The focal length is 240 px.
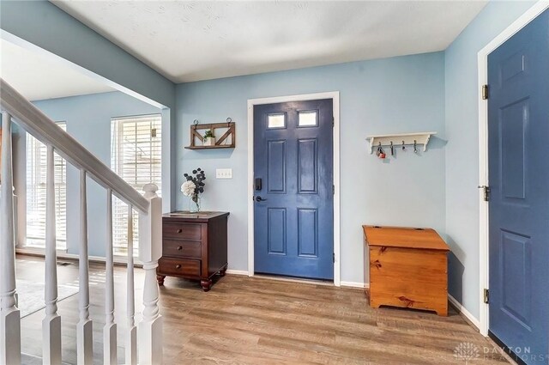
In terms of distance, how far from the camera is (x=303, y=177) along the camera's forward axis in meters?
2.70

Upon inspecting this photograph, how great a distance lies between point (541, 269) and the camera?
1317mm

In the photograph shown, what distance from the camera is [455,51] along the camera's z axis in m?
2.16

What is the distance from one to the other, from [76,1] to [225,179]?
6.40ft

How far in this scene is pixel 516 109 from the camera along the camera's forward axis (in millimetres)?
1478

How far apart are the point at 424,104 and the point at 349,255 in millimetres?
1746

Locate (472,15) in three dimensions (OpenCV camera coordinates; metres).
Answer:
(1.55, -1.31, 1.86)

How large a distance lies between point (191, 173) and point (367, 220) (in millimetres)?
2185

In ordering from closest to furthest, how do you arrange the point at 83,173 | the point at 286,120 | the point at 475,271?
the point at 83,173 → the point at 475,271 → the point at 286,120

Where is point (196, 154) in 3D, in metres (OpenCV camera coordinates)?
(-1.00, -0.36, 3.04)

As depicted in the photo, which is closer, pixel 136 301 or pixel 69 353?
pixel 69 353

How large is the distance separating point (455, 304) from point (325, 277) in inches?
46.3

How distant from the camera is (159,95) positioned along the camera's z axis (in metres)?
2.80

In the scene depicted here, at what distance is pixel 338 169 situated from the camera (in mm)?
2594

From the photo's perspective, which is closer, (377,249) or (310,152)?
(377,249)

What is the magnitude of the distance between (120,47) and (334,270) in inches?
123

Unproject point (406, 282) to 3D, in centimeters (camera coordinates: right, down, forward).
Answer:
(111, 84, 201)

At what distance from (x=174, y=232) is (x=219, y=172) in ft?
2.87

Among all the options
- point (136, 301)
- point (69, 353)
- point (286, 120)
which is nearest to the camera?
point (69, 353)

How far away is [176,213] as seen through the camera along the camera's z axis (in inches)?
112

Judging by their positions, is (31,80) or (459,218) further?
(31,80)

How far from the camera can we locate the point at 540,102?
1315 millimetres

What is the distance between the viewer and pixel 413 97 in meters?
2.44
